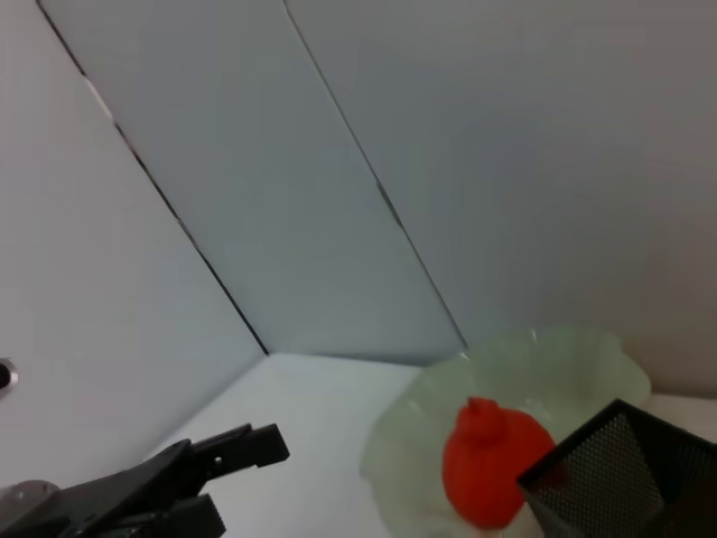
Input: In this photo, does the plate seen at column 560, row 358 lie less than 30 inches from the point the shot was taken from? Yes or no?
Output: Yes
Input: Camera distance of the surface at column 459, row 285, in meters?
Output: Approximately 0.622 meters.
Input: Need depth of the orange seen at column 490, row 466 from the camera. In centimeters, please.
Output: Looks like 45.4 centimeters.
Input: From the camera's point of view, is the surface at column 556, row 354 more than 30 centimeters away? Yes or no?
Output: Yes
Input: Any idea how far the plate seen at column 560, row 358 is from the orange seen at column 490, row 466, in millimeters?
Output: Estimated: 133 millimeters.
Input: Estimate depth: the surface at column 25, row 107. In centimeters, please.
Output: About 81.5 centimeters.
